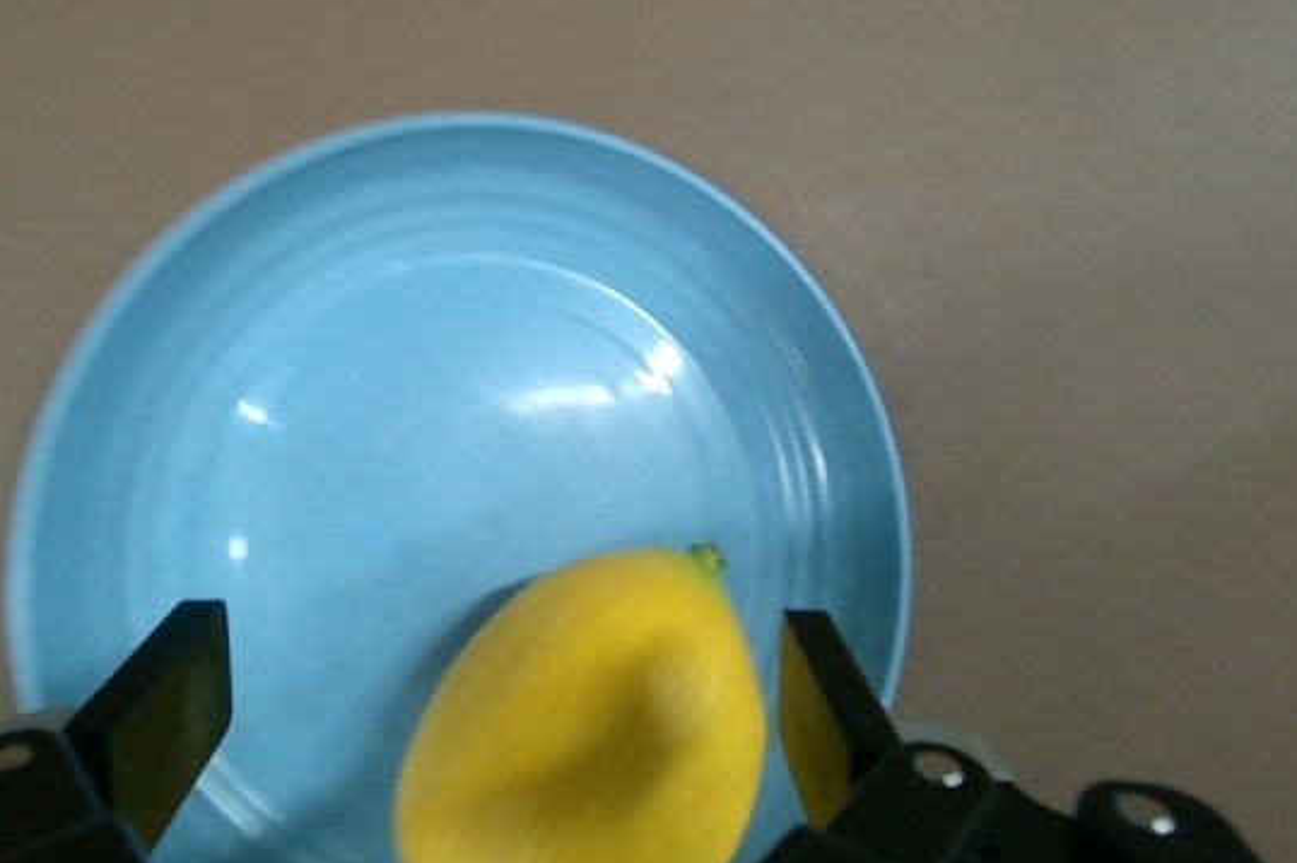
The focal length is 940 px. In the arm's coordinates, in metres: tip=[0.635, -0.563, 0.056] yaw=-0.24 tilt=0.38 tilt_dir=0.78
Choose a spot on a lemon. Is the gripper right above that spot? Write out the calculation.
Lemon: at (591, 736)
Spot straight below the gripper: (495, 643)
Gap right in the image ≈ 0.015 m
Gap up in the image ≈ -0.015 m
Image right, in the arm's axes = (cos(yaw), sin(yaw)) = (cos(-0.24), sin(-0.24)) = (0.971, -0.238)
Image up, in the arm's axes = (-sin(yaw), cos(yaw)) = (0.238, 0.971)
Move = gap right × image right + gap up × image up = 0.015 × (0.971, -0.238) + (-0.015) × (0.238, 0.971) = (0.011, -0.018) m
Target = tip + move = (0.635, -0.563) + (0.011, -0.018) = (0.646, -0.581) m
Distance to move = √(0.011² + (-0.018)²) = 0.021 m
Lined up (within 0.02 m)? 0.021 ≥ 0.02, so no
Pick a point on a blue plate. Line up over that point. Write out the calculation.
Blue plate: at (452, 355)
Spot straight below the gripper: (495, 643)
Gap right in the image ≈ -0.006 m
Gap up in the image ≈ 0.062 m
Image right, in the arm's axes = (cos(yaw), sin(yaw)) = (cos(-0.24), sin(-0.24)) = (0.971, -0.238)
Image up, in the arm's axes = (-sin(yaw), cos(yaw)) = (0.238, 0.971)
Move = gap right × image right + gap up × image up = -0.006 × (0.971, -0.238) + 0.062 × (0.238, 0.971) = (0.009, 0.062) m
Target = tip + move = (0.635, -0.563) + (0.009, 0.062) = (0.644, -0.501) m
Distance to move = √(0.009² + 0.062²) = 0.063 m
Lined up to begin with (within 0.02 m)? 0.063 ≥ 0.02, so no
